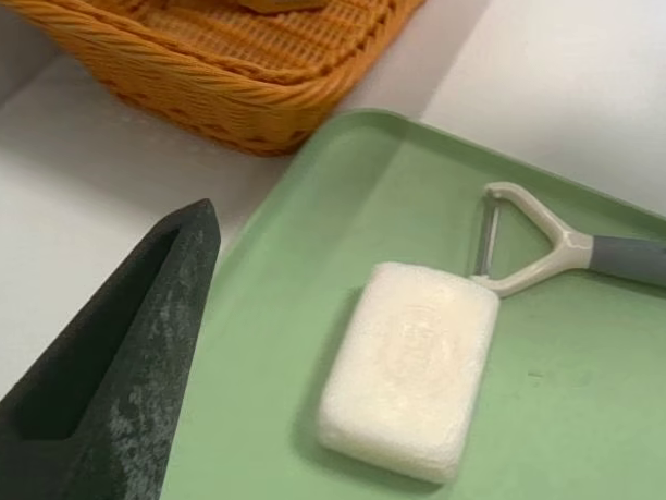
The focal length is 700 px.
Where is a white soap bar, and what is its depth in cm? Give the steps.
Pixel: (410, 354)
Edges: (380, 465), (434, 270)
Span in pixels = sqrt((434 - 380)**2 + (465 - 270)**2) = 202 px
Real span ~ 8.8 cm
Distance from the camera = focal length * real span / span in pixels = 700 * 8.8 / 202 = 30.5 cm
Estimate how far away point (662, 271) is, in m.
0.34
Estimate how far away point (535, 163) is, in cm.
39.7
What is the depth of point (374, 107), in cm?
41.3
